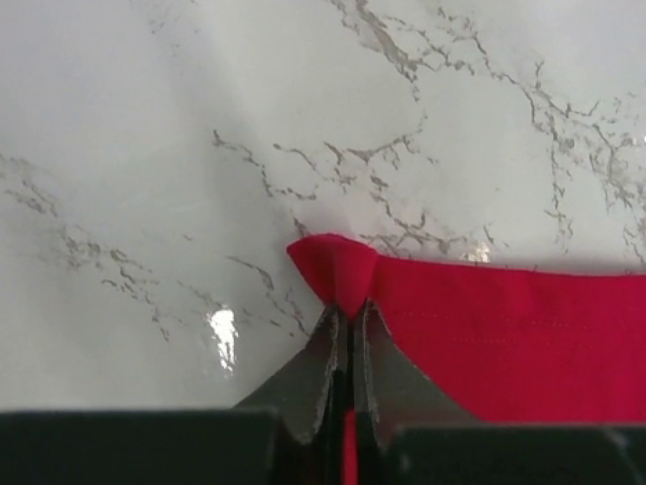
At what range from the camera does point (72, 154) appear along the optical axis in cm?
14.5

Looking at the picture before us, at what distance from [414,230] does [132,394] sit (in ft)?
0.30

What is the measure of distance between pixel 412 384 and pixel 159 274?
0.09 metres

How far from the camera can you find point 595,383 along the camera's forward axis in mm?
154

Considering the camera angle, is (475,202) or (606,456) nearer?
(606,456)

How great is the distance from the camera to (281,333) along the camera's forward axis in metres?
0.15

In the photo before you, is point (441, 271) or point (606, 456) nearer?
point (606, 456)

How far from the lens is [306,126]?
0.15 meters

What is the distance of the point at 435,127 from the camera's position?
14.7cm

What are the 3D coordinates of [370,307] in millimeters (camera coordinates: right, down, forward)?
(12, 16, 135)

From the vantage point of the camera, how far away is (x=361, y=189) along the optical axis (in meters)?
0.15

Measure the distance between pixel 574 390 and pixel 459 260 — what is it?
0.05 m

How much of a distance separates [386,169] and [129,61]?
73 millimetres

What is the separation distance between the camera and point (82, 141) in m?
0.14

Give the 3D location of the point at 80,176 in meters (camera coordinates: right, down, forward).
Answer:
(-0.063, -0.017, 0.146)

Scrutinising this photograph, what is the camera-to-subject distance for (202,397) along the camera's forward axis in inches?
6.09

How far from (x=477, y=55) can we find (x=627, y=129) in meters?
0.05

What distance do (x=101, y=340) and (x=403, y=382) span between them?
97 mm

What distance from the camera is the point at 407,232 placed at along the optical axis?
5.93 inches

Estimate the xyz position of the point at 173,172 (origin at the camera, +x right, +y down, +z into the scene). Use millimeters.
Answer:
(-39, -19, 146)
